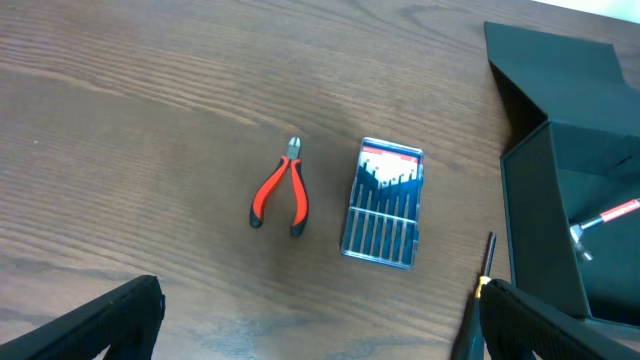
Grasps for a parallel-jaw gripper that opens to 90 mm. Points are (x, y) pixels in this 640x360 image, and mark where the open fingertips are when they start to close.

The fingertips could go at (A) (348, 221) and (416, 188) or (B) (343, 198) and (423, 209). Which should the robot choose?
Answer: B

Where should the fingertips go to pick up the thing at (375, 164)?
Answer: [[342, 189], [425, 209]]

